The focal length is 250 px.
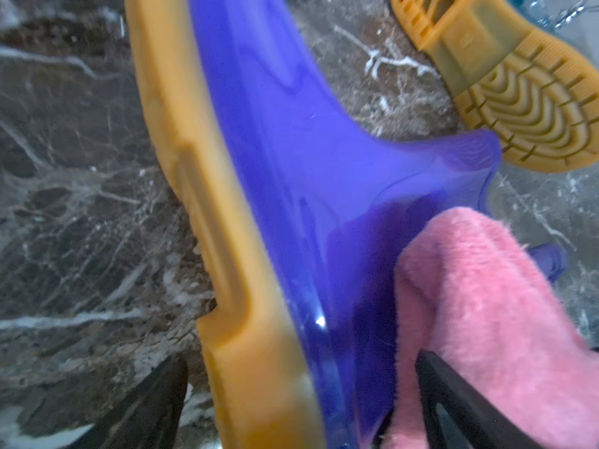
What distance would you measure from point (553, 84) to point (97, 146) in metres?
0.33

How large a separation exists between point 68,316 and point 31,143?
76 millimetres

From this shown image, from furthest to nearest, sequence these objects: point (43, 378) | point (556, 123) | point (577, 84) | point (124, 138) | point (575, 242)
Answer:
point (575, 242) > point (556, 123) > point (577, 84) > point (124, 138) > point (43, 378)

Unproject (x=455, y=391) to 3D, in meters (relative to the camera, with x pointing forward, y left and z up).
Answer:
(0.073, -0.046, -0.046)

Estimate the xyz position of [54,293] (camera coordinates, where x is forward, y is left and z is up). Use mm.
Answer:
(107, 105, -27)

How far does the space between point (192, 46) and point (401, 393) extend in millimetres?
134

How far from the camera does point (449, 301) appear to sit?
97mm

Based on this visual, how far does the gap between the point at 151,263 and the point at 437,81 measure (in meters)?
0.30

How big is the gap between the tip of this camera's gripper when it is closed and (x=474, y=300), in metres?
0.07

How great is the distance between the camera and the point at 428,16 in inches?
9.41

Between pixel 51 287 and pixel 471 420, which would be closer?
pixel 471 420

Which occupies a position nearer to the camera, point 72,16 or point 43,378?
point 43,378

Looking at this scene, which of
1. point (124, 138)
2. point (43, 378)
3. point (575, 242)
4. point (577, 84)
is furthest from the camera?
point (575, 242)

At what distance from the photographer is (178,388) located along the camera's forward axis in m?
0.09

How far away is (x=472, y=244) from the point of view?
10.8 cm

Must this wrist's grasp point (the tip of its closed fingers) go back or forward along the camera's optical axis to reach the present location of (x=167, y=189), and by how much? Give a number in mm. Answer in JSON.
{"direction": "forward", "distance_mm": 39}

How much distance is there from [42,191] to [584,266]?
50.4 centimetres

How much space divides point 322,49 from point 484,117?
0.565ft

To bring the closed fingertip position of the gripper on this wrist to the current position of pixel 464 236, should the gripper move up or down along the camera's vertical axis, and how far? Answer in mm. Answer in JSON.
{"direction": "up", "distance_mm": 46}

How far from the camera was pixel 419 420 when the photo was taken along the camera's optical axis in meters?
0.09

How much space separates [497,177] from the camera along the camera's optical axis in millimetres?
268

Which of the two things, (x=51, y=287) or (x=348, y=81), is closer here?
(x=51, y=287)

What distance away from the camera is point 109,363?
0.358ft

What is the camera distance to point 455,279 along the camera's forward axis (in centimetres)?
10.0

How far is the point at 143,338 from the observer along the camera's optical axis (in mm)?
116

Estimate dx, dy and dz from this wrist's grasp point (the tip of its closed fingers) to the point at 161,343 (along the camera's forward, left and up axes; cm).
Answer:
(2.3, 6.5, -0.2)

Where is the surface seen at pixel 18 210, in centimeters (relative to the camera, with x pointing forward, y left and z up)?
(10.8, 12.2, 0.6)
